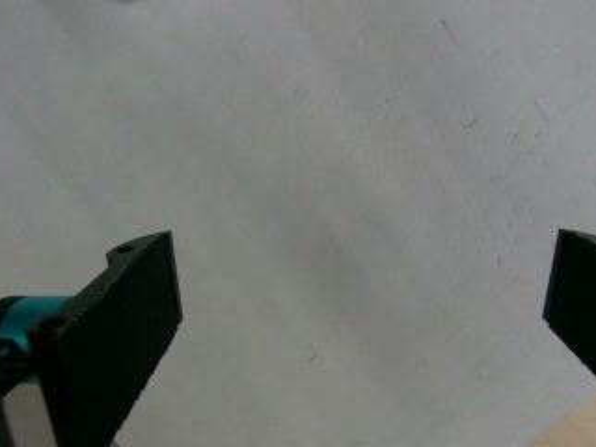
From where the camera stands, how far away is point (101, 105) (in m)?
0.18

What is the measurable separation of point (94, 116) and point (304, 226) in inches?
4.04

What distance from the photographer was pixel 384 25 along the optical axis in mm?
172

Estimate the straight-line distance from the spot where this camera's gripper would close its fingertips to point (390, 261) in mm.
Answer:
77

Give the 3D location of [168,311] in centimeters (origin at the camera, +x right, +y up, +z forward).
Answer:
(-3.1, -2.1, 9.8)

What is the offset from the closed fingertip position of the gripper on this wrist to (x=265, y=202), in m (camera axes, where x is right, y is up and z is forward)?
(-0.029, 0.016, 0.069)

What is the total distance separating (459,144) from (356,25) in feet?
0.22

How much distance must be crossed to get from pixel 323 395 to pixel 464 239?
0.322 ft

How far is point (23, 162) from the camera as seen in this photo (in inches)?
7.14

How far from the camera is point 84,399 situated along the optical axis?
0.212 feet

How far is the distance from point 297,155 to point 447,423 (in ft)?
0.48

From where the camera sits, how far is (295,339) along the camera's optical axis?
18.7 cm

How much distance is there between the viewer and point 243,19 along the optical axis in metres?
0.17

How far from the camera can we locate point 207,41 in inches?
6.85

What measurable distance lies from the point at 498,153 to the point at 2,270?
0.747ft

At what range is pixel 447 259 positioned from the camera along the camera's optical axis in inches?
7.15

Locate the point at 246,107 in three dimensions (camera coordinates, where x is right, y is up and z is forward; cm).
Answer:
(-2.2, 5.0, 17.7)

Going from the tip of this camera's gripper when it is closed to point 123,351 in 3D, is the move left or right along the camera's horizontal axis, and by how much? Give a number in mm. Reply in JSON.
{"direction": "left", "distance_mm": 47}

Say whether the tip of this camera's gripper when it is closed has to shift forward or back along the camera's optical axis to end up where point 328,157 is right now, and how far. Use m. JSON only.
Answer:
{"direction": "forward", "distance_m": 0.066}

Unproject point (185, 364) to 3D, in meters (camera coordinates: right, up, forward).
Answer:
(-0.052, -0.065, 0.189)

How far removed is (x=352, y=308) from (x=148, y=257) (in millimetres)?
116

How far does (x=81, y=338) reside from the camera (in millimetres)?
65
